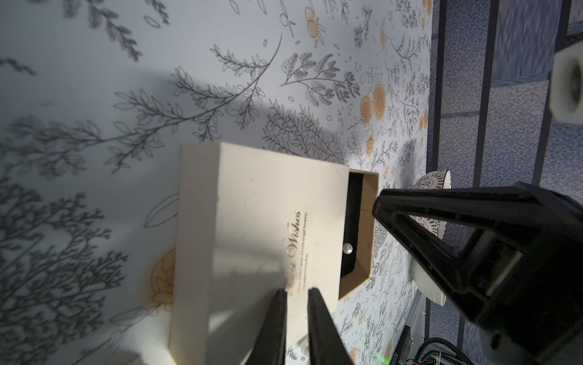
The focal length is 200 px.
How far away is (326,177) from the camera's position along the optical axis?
4.47 inches

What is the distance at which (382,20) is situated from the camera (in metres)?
0.236

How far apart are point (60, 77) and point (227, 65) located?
6.2 cm

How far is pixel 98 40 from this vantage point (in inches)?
2.73

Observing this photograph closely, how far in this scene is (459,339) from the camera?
605 millimetres

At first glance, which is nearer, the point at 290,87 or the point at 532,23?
the point at 290,87

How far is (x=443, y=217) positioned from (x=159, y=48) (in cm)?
16.4

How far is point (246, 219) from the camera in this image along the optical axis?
77 mm

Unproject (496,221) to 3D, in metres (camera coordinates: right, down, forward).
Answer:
(0.103, 0.019, 0.104)

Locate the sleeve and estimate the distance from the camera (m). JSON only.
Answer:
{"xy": [252, 240], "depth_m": 0.080}

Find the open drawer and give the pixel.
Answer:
(367, 221)

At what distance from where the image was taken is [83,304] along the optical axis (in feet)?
0.238

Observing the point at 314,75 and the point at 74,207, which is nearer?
the point at 74,207

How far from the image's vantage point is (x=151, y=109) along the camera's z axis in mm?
82

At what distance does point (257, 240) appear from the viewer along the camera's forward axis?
8.1 centimetres

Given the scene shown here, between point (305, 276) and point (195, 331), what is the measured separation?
0.052 metres

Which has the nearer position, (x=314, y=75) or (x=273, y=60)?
(x=273, y=60)

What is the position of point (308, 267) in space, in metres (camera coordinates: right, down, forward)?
(0.008, 0.043, 0.108)

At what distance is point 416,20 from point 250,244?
42.6cm
